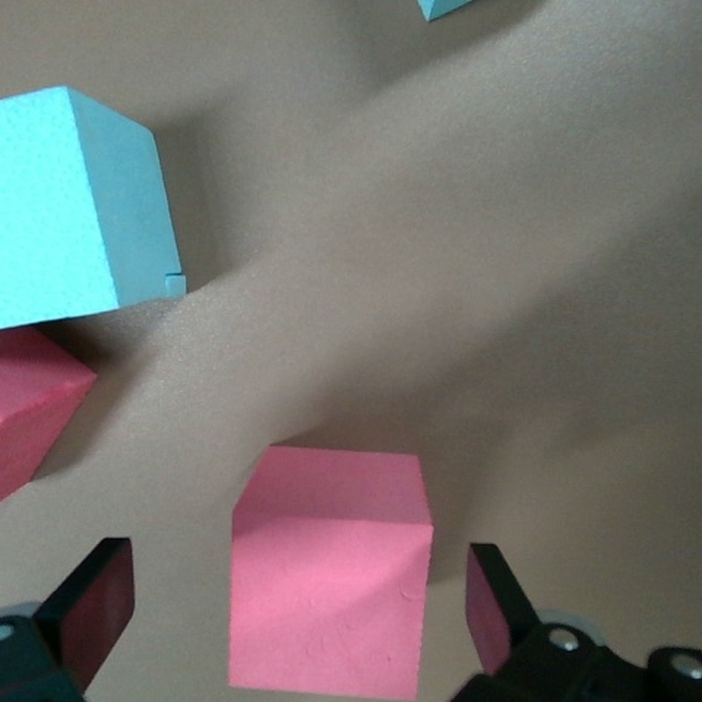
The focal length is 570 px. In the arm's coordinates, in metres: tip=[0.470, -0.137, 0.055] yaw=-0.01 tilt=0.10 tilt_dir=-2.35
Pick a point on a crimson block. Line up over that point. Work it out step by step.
Crimson block: pixel (329, 585)
Where the gripper would land: (303, 563)
Error right in the image ≈ 0.008 m
Error up in the image ≈ -0.007 m
Image right, in the arm's axes = (cos(yaw), sin(yaw)) = (cos(-0.01), sin(-0.01)) = (1.000, -0.010)
Image up, in the arm's axes = (-sin(yaw), cos(yaw)) = (0.010, 1.000)
Move = error right × image right + error up × image up = 0.008 × (1.000, -0.010) + (-0.007) × (0.010, 1.000) = (0.008, -0.007) m
Goal = tip + move = (0.470, -0.137) + (0.008, -0.007) = (0.478, -0.144) m
Distance to move = √(0.008² + (-0.007)²) = 0.011 m
Already lined up (within 0.02 m)? 0.011 < 0.02, so yes
